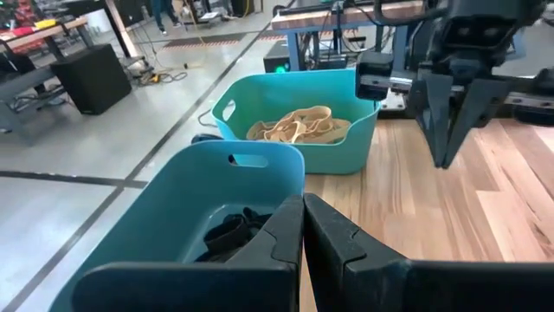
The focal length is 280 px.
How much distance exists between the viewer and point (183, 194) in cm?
39.9

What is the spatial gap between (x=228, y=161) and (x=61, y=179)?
2.363 m

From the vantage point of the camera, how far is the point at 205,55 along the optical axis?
4164 mm

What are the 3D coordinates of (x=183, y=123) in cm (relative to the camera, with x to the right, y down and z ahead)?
(-88.4, -32.4, 258.6)

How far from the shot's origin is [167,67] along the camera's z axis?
13.053 feet

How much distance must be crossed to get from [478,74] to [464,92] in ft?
0.065

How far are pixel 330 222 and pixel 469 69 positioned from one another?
24.5 cm

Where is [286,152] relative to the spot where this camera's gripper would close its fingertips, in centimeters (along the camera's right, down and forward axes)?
(-0.1, -2.8, 25.7)

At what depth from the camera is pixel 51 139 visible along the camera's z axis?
8.889 feet

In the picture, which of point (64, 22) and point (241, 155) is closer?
point (241, 155)

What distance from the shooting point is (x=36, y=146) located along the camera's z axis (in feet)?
8.657

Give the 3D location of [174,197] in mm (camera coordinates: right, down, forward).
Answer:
(-144, 53, 385)

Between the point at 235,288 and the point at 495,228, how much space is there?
1.433ft

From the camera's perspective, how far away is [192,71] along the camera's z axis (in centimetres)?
368.4

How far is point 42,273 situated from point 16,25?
269.4 cm

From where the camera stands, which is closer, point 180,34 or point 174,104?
point 174,104

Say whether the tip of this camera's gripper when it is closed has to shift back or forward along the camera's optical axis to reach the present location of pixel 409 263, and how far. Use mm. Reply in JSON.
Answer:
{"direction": "back", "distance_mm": 72}

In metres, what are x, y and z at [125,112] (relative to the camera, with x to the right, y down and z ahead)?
(-1.645, -0.496, 2.982)

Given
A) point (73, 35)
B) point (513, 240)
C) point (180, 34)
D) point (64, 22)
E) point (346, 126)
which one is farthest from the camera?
point (180, 34)

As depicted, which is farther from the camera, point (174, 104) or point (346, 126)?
point (174, 104)

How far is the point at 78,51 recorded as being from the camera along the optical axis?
2979 mm

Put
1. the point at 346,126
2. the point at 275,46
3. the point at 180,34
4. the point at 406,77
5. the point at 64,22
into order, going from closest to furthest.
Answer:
the point at 406,77, the point at 346,126, the point at 275,46, the point at 64,22, the point at 180,34

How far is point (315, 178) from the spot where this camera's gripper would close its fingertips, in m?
0.376

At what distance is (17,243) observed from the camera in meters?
1.670

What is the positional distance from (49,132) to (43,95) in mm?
547

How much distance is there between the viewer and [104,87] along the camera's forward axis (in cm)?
303.5

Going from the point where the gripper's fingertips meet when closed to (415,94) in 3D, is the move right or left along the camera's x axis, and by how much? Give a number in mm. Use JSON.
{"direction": "right", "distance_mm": 118}
